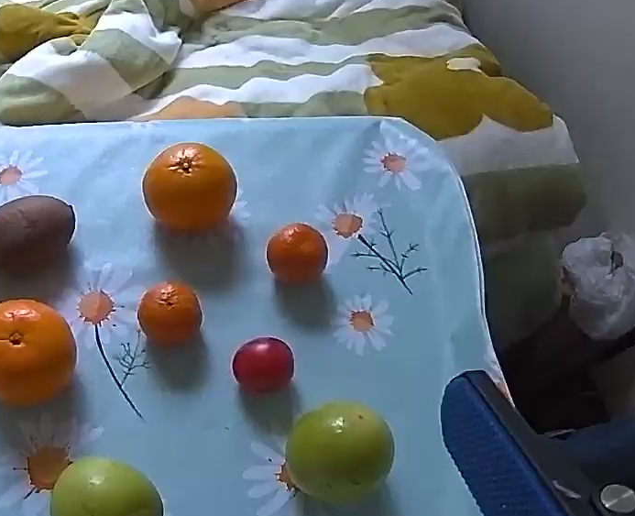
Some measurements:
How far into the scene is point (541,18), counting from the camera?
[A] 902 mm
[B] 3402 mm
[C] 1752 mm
[A] 902 mm
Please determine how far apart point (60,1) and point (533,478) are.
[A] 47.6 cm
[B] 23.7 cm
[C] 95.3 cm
[C] 95.3 cm
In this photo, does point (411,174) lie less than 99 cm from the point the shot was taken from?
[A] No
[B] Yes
[B] Yes
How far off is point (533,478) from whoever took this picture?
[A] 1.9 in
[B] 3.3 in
[B] 3.3 in
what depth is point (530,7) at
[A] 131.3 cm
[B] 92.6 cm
[B] 92.6 cm
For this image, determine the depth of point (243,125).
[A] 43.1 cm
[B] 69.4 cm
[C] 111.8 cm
[A] 43.1 cm
